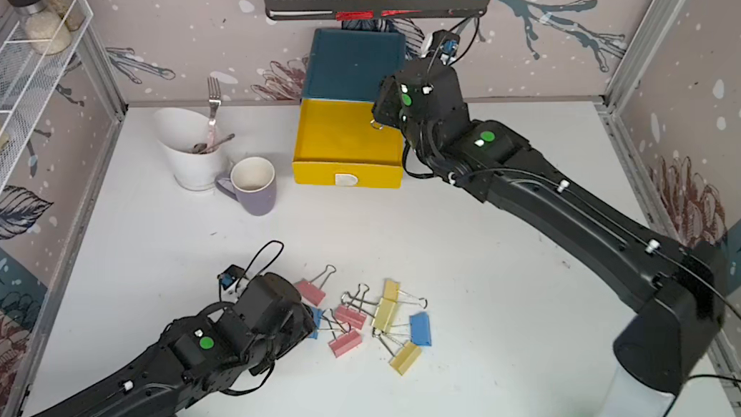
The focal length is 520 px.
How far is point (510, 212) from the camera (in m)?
0.566
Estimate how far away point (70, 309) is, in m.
0.926
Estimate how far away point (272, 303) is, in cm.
61.1
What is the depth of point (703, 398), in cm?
81.4
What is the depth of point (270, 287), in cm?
62.5
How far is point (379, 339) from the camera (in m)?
0.871
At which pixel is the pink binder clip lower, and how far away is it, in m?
(339, 345), 0.858 m
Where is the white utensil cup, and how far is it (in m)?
(183, 134), 1.053 m
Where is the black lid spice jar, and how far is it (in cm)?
(46, 31), 84.2 cm
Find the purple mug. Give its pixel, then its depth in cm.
(252, 179), 101.5 cm
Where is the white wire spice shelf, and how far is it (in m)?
(22, 61), 0.865 m
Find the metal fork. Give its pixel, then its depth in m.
(214, 87), 1.040 m
